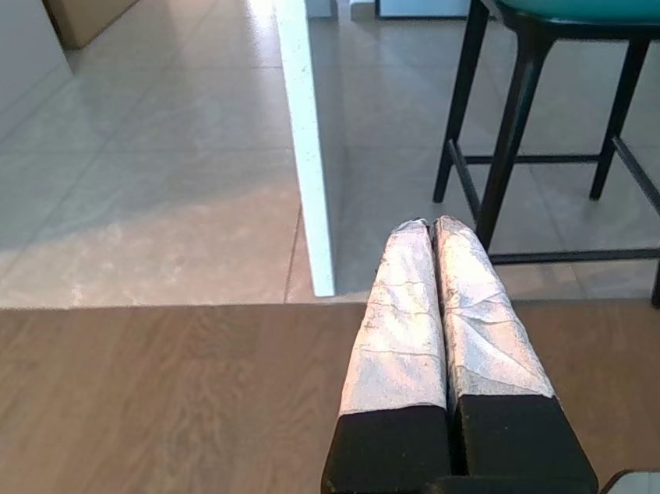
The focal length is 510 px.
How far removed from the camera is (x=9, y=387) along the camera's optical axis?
946 millimetres

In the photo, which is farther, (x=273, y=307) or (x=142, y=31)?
(x=142, y=31)

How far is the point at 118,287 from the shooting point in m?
1.108

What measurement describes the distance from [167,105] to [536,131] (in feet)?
3.977

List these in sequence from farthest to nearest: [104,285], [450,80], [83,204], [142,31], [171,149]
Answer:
[142,31] → [450,80] → [171,149] → [83,204] → [104,285]

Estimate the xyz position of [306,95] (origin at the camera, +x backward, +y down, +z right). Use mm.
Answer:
(-759, -222, -32)

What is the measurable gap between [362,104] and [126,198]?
2.633 feet

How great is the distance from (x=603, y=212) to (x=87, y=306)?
1191 millimetres

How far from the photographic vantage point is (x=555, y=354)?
0.900m

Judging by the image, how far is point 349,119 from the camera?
5.396ft

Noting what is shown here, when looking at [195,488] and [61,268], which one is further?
[61,268]

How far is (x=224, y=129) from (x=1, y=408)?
98.4 centimetres

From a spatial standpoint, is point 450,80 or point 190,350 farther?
point 450,80

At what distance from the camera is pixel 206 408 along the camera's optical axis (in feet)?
2.871

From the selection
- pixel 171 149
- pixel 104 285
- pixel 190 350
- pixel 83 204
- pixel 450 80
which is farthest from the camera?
pixel 450 80

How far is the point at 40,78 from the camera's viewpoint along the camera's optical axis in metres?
1.804

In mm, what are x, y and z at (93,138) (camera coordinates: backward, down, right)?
(-1622, -328, -707)

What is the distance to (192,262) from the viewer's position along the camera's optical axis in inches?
45.29

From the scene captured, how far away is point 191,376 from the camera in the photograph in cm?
92.7

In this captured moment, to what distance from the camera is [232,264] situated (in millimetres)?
1137

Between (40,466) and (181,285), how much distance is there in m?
0.402

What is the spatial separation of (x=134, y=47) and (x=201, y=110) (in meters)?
0.737

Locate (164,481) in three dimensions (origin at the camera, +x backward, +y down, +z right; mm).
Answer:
(-788, 356, -248)
